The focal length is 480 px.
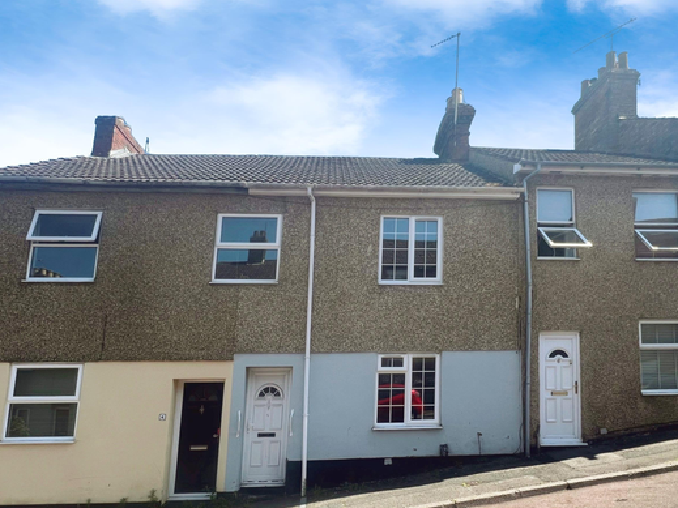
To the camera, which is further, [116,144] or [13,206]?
[116,144]

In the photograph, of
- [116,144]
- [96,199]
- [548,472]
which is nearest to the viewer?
[548,472]

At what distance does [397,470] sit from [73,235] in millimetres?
7084

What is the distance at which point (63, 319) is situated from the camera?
26.8 feet

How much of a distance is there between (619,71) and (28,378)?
605 inches

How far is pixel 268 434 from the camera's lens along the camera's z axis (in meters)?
8.35

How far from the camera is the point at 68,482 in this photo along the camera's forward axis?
25.3 ft

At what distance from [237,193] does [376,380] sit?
4.22 meters

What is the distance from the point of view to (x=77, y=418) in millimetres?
7890

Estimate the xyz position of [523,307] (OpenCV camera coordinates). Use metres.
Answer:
(3.38, 0.98, 8.75)

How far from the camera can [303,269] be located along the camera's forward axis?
28.3ft

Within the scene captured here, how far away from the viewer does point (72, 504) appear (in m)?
7.66

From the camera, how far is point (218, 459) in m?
8.07

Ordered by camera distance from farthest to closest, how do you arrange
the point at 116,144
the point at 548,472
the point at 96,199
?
1. the point at 116,144
2. the point at 96,199
3. the point at 548,472

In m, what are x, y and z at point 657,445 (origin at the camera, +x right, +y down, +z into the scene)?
(5.22, 3.15, 7.83)

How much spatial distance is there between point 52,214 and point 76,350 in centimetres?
253

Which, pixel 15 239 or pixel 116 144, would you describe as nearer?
pixel 15 239

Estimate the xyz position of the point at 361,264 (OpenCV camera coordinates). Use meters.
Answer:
(0.41, 0.19, 8.71)

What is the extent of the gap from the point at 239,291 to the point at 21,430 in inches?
168

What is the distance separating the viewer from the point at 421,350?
28.0ft

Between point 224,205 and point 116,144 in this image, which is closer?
point 224,205

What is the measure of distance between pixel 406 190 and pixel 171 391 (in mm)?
5419

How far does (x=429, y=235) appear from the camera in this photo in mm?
8930
